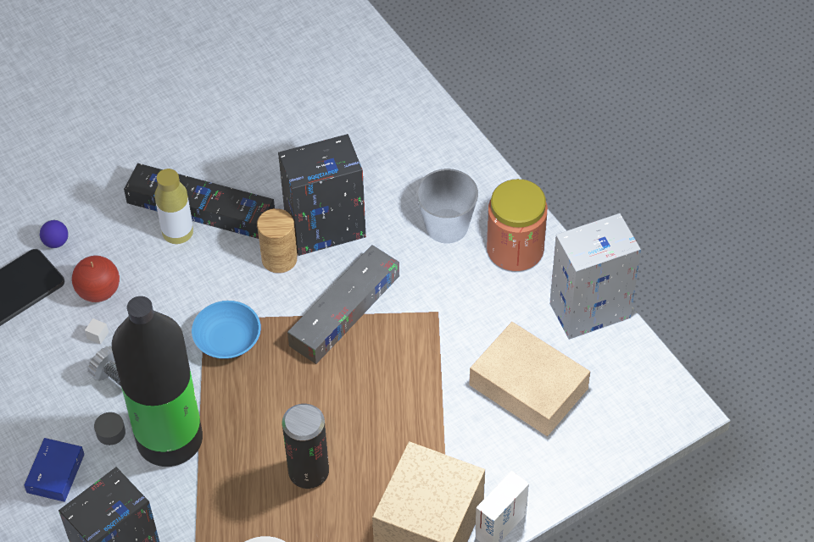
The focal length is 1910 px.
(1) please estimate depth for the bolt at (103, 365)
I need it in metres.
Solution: around 2.54 metres
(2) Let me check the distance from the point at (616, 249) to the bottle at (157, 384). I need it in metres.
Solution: around 0.62 metres
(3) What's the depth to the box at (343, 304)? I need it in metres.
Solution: around 2.58 metres
